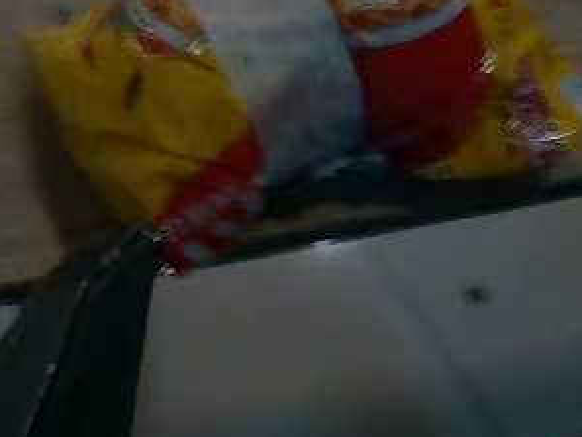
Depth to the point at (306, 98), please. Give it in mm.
201 mm
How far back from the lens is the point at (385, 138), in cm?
21.7 cm
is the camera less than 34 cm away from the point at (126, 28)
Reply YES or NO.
YES
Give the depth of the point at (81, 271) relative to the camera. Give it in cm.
9.2 cm
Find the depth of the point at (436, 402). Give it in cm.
93.2 cm
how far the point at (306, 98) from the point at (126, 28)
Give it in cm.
5.0 cm
